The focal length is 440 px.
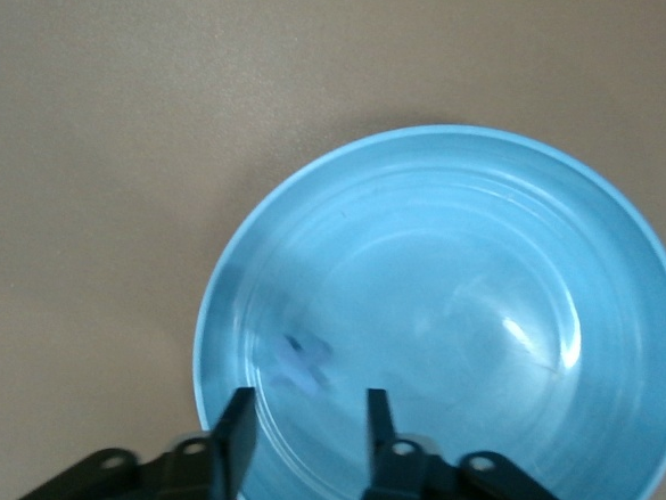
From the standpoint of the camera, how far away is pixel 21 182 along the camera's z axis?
202mm

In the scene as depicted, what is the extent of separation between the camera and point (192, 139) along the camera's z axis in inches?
7.71

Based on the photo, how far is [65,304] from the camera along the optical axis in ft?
0.678

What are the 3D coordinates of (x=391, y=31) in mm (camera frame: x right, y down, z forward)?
(24, -92, 187)

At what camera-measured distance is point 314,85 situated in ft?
0.626

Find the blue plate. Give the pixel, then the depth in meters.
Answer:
(459,212), 0.187 meters

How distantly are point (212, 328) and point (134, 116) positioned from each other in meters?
0.100

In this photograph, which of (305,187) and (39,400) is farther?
(39,400)

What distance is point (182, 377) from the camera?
0.208m

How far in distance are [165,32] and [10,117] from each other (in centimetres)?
8.0

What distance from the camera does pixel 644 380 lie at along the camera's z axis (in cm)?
18.1

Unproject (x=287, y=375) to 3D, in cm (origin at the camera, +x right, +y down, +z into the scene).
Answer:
(-2.1, 5.7, 20.0)

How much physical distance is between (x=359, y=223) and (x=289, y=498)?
12.7 centimetres

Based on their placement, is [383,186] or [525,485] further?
[383,186]

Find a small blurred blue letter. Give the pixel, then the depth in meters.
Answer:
(301, 361), 0.199 meters

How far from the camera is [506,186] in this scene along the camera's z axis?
180 mm

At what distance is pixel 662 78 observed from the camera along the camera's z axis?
18.4 centimetres

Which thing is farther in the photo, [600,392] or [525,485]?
[600,392]

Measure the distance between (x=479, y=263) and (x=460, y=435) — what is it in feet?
0.262
